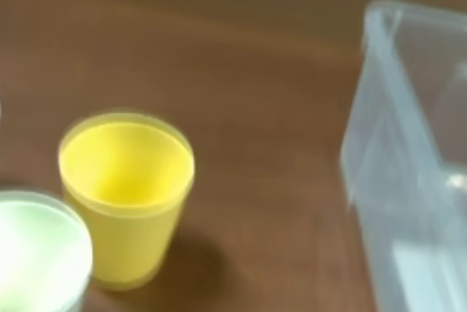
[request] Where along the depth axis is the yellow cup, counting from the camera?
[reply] 356 mm
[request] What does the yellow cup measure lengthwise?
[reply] 103 mm
